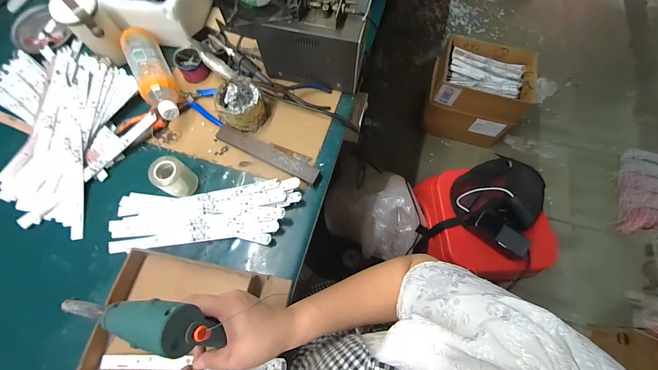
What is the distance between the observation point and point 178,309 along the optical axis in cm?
24.9

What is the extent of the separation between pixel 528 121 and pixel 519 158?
0.923 feet

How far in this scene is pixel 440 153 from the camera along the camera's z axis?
50.93 inches

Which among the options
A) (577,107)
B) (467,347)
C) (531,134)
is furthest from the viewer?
(531,134)

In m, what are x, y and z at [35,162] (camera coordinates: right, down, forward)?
(-0.528, -0.040, 0.513)

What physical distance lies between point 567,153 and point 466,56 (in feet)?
2.16

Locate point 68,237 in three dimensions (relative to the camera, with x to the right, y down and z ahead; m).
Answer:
(-0.447, 0.090, 0.488)

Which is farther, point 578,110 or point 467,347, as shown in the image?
point 578,110

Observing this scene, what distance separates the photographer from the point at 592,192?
1.25 metres

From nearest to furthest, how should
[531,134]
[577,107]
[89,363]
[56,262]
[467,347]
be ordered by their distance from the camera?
[467,347]
[89,363]
[56,262]
[577,107]
[531,134]

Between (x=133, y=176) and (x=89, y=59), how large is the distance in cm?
24.7

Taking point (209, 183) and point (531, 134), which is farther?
point (531, 134)

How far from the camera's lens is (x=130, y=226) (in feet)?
1.60

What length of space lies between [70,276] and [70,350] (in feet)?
0.36

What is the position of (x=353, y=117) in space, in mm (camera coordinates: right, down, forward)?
(54, -146, 613)

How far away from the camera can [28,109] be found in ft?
1.81

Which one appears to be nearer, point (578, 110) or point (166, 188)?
point (166, 188)

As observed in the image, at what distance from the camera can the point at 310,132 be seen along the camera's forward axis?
1.799 ft

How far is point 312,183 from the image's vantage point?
0.50 metres

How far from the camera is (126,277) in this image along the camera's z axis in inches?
17.28

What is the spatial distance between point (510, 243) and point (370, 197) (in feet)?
1.15

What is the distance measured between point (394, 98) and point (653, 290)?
130.6cm

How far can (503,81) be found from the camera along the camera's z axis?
44.39 inches
